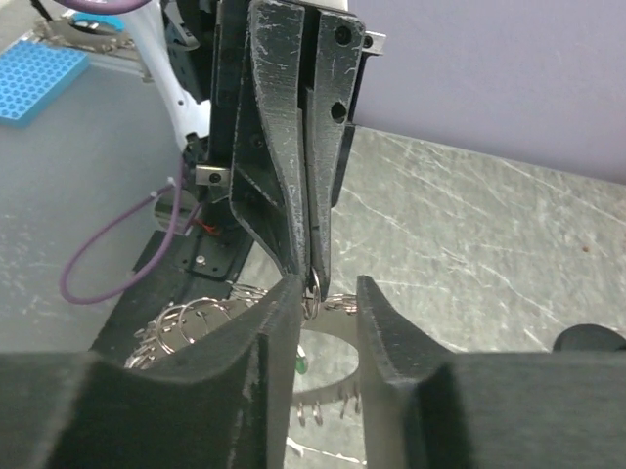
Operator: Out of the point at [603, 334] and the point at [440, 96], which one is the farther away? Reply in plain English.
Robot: Of the two, the point at [603, 334] and the point at [440, 96], the farther is the point at [440, 96].
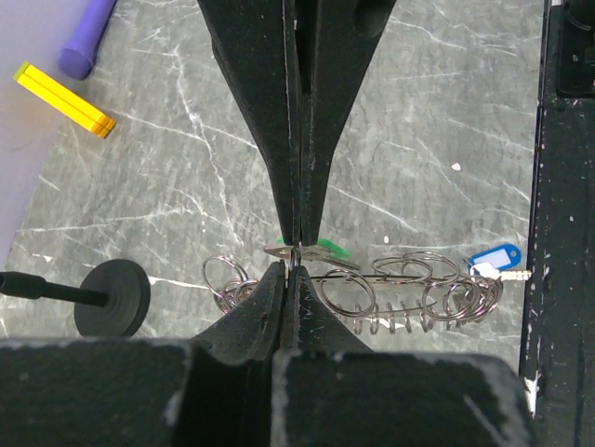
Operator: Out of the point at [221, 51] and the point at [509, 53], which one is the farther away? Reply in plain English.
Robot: Of the two, the point at [221, 51] and the point at [509, 53], the farther is the point at [509, 53].
